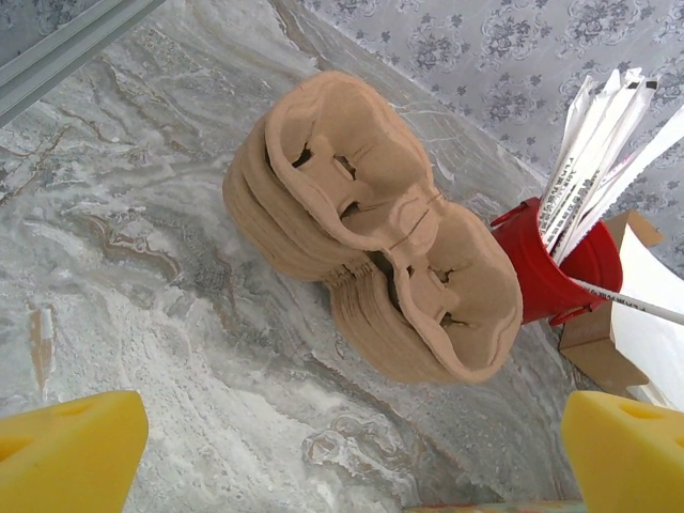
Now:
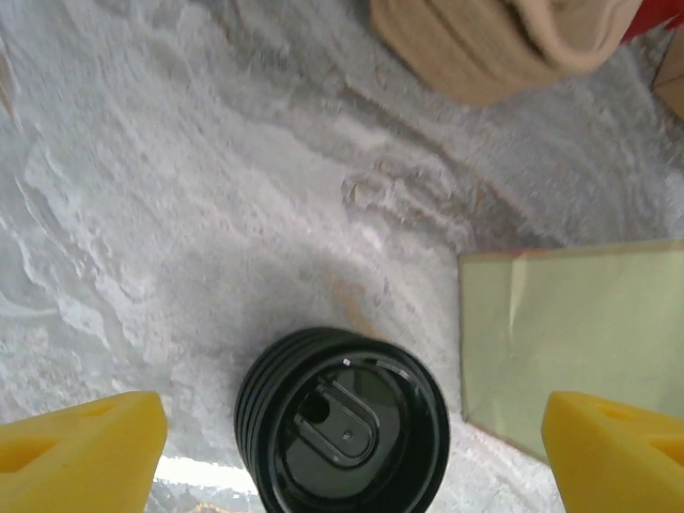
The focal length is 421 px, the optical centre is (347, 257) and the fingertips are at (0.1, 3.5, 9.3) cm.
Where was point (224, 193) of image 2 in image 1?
[202, 454]
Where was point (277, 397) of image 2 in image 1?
out of view
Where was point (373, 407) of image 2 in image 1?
out of view
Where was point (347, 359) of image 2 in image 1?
out of view
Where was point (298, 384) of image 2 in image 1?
out of view
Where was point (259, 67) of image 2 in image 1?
[244, 344]
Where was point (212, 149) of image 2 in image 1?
[197, 413]
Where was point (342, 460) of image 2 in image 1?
out of view
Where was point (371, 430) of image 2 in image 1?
out of view
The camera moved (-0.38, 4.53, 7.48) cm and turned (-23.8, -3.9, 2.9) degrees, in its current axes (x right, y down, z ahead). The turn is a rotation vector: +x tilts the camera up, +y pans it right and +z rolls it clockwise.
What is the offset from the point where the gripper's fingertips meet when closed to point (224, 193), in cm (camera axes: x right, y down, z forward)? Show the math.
Same point in image 1: (202, 454)
Lens distortion: small
With the camera's turn undone = (202, 454) rotated by (23.8, 3.9, -2.9) degrees = (251, 270)
Shift in y = 270 − 193 = 77 px
Pixels from centre = 270 − 257 = 13 px
Depth = (focal length × move down − pixels from centre × move ahead) / shift = (421 × 4.53 − 13 × 7.48) / 77 = (1907.13 − 97.24) / 77 = 1809.89 / 77 = 23.5 cm
Right of the camera = (x − centre x) × depth / focal length = (224 − 347) × 23.5 / 421 = -6.9 cm
Down from the camera = (y − centre y) × depth / focal length = (193 − 257) × 23.5 / 421 = -3.6 cm
Offset = (right, down, depth) − fingertips = (-6.9, -3.6, 23.5) − (0.1, 3.5, 9.3) = (-7.0, -7.1, 14.2) cm
Between the fingers? no
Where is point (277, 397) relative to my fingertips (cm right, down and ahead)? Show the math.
Same point in image 1: out of view, so can't triangulate
Depth by eye ≈ 18.3 cm
Right of the camera = (x − centre x) × depth / focal length = (277 − 347) × 18.3 / 421 = -3.0 cm
Down from the camera = (y − centre y) × depth / focal length = (397 − 257) × 18.3 / 421 = 6.1 cm
Offset = (right, down, depth) − fingertips = (-3.0, 6.1, 18.3) − (0.1, 3.5, 9.3) = (-3.1, 2.6, 9.0) cm
Between the fingers? no
